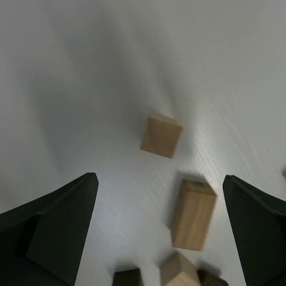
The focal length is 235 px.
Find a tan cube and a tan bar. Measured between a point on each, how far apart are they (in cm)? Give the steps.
Tan cube: at (161, 135), depth: about 19.8 cm
Tan bar: at (193, 214), depth: about 21.5 cm
Gap in the image plane: about 7.8 cm
Depth gap = 21.5 - 19.8 = 1.7 cm
Straight-line distance = sqrt(gap in the image plane^2 + depth gap^2) = sqrt(7.8^2 + 1.7^2) = 8.0 cm
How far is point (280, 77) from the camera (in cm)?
22.3
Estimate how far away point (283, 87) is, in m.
0.225
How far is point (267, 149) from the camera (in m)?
0.237
